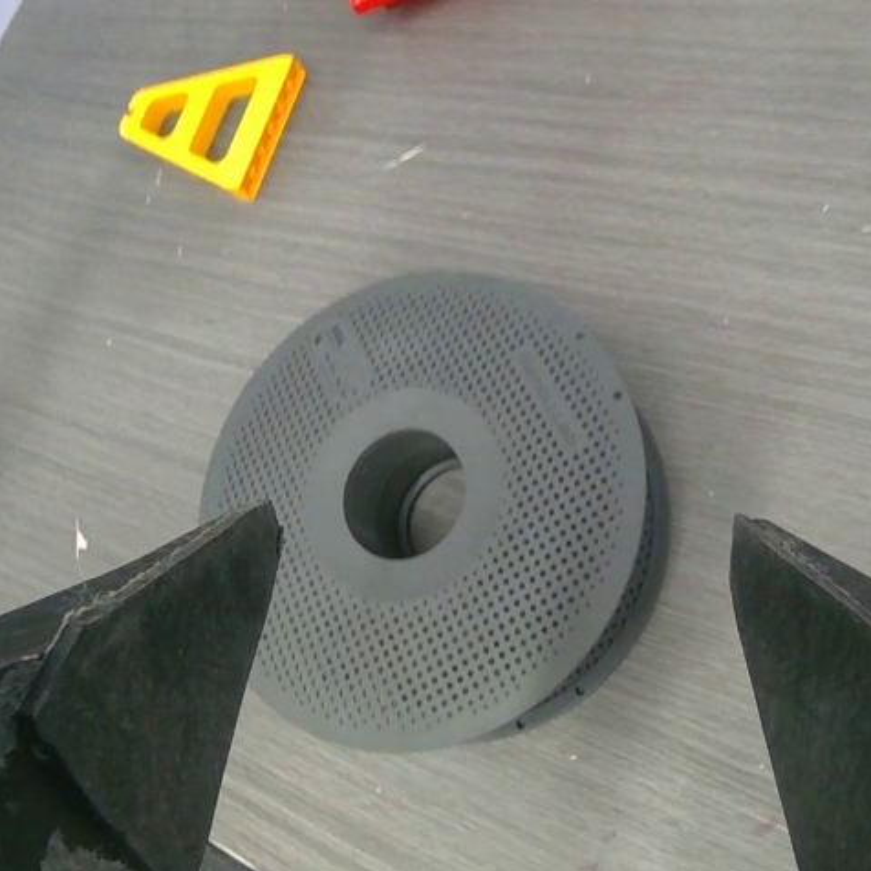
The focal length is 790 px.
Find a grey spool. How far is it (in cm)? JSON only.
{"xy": [432, 648], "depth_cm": 29.8}
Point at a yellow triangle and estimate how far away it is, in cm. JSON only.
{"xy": [194, 99], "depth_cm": 51.3}
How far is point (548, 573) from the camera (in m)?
0.29
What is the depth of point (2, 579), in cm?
47.1
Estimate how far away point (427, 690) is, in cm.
29.4
